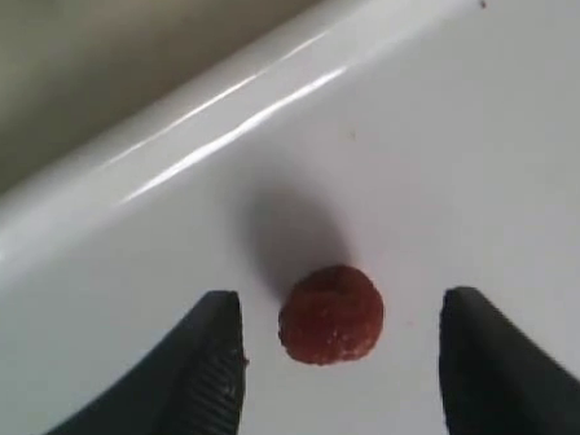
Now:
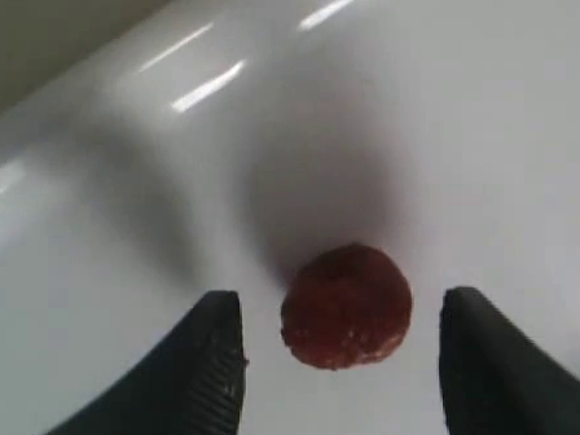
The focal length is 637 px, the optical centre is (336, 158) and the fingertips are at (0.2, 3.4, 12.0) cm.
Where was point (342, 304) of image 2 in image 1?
[328, 311]
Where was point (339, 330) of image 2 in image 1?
[326, 332]
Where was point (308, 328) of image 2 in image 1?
[301, 330]
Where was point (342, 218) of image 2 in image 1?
[328, 243]
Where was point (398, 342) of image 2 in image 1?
[372, 342]
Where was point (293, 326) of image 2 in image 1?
[288, 329]
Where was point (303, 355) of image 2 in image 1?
[296, 353]
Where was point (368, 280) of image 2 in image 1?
[348, 292]
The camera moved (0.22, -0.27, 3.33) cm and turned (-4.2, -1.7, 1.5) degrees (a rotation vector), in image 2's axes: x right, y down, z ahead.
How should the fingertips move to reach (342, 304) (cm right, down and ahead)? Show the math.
In image 1: (328, 311)
Lens distortion: small
Corrected for the turn = (328, 311) rotated by (4.2, 1.7, -1.5) degrees = (350, 262)
Disparity in y = 262 − 304 = -42 px
Pixels from centre = 262 − 158 = 104 px
Depth = (focal length × move down − pixels from centre × move ahead) / disparity = (637 × (-0.27) − 104 × 3.33) / (-42) = (-171.99 − 346.32) / (-42) = -518.31 / (-42) = 12.3 cm
Right of the camera = (x − centre x) × depth / focal length = (342 − 336) × 12.3 / 637 = 0.1 cm
Down from the camera = (y − centre y) × depth / focal length = (304 − 158) × 12.3 / 637 = 2.8 cm
From the fingertips = (right, down, depth) − fingertips = (0.1, 2.8, 12.3) − (0.2, 3.4, 12.0) = (-0.1, -0.6, 0.3) cm
Between the fingers? yes
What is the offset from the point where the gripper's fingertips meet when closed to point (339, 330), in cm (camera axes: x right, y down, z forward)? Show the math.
In image 1: (326, 332)
Lens distortion: small
Corrected for the turn = (326, 332) rotated by (4.2, 1.7, -1.5) degrees = (349, 283)
Disparity in y = 283 − 330 = -47 px
Pixels from centre = 283 − 158 = 125 px
Depth = (focal length × move down − pixels from centre × move ahead) / disparity = (637 × (-0.27) − 125 × 3.33) / (-47) = (-171.99 − 416.25) / (-47) = -588.24 / (-47) = 12.5 cm
Right of the camera = (x − centre x) × depth / focal length = (339 − 336) × 12.5 / 637 = 0.1 cm
Down from the camera = (y − centre y) × depth / focal length = (330 − 158) × 12.5 / 637 = 3.4 cm
From the fingertips = (right, down, depth) − fingertips = (0.1, 3.4, 12.5) − (0.2, 3.4, 12.0) = (-0.1, 0.0, 0.5) cm
Between the fingers? yes
